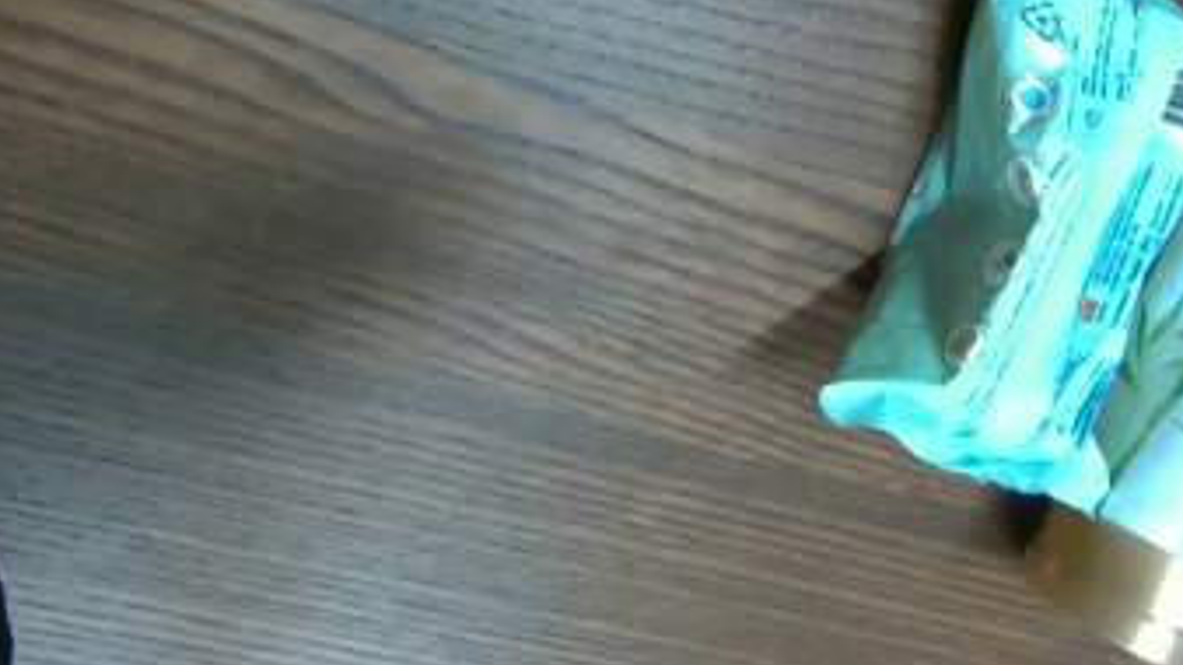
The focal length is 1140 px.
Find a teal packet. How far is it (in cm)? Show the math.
Location: (1104, 82)
Edge pixels: (926, 159), (1155, 257)
Size in pixels = √((1155 − 926)² + (257 − 159)²) = 249 px
Real size ≈ 5.6 cm
Distance = focal length × real size ÷ size in pixels = 1140 × 5.6 ÷ 249 = 25.6 cm
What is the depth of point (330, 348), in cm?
24.9
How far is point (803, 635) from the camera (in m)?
0.296
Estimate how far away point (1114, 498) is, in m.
0.267
